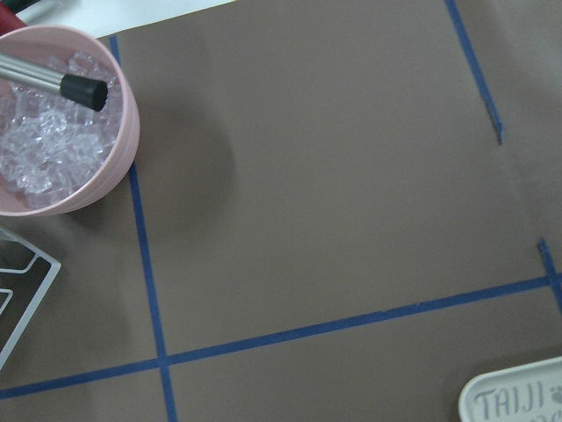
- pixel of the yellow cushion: not in view
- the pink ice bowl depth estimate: 38.1 centimetres
